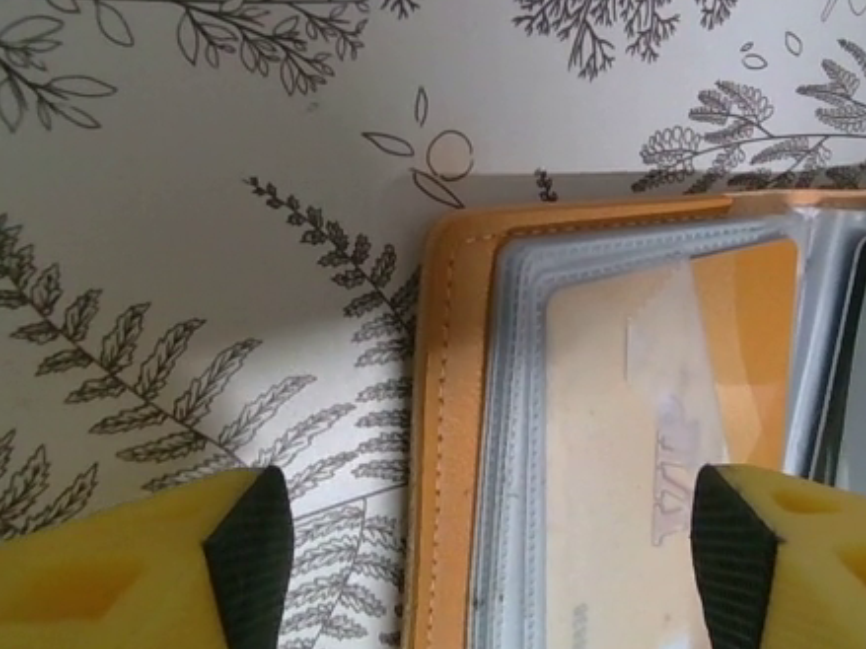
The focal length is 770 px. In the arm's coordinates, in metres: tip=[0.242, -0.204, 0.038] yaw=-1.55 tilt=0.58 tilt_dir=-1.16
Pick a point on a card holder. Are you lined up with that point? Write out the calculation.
Card holder: at (470, 397)
Going straight down, the gripper lands at: (418, 433)
Gap right in the picture ≈ 0.008 m
Gap up in the picture ≈ 0.004 m
Picture right, in the arm's axes = (cos(yaw), sin(yaw)) = (cos(-1.55), sin(-1.55)) = (0.021, -1.000)
Picture up, in the arm's axes = (-sin(yaw), cos(yaw)) = (1.000, 0.021)
Move = gap right × picture right + gap up × picture up = 0.008 × (0.021, -1.000) + 0.004 × (1.000, 0.021) = (0.004, -0.008) m
Goal = tip + move = (0.242, -0.204) + (0.004, -0.008) = (0.246, -0.212) m
Distance to move = √(0.004² + (-0.008)²) = 0.009 m
Lined up (within 0.02 m)? 0.009 < 0.02, so yes
